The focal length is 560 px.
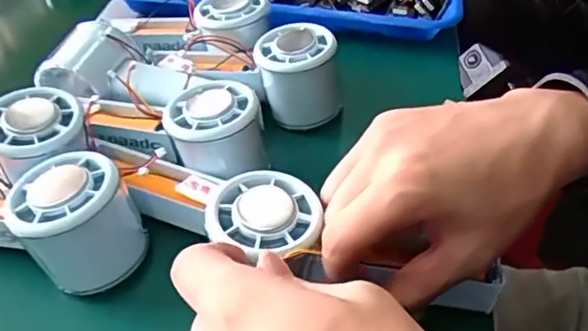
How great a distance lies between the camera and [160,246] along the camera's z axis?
1.116 feet

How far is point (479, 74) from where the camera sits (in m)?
0.33

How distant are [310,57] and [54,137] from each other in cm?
16.5

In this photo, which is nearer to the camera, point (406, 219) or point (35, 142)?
point (406, 219)

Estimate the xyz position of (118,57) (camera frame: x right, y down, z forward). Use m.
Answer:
(-0.127, -0.079, 0.414)

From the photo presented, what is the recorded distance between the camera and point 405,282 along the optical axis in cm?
26.7

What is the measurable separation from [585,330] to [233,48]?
331 millimetres

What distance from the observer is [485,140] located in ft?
0.83

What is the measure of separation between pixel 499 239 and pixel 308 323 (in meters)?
0.12

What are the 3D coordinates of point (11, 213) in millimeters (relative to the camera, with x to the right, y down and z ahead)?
(-140, 23, 290)

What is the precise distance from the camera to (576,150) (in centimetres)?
26.4

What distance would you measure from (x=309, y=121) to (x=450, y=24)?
0.560 ft

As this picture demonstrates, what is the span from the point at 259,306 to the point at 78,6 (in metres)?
0.64

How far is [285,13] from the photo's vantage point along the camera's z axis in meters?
0.48

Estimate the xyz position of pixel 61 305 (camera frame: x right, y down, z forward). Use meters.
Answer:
(-0.125, 0.075, 0.316)

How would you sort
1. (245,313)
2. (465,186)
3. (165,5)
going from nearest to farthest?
(245,313)
(465,186)
(165,5)

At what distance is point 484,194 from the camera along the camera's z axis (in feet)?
0.80

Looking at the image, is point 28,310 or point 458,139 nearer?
point 458,139

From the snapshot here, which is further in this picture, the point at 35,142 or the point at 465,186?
the point at 35,142

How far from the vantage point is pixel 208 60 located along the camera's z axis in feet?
1.40

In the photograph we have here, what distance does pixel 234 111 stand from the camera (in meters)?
0.34

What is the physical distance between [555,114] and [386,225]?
10.5cm

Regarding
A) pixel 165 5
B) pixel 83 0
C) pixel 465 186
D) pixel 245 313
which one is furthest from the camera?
pixel 83 0
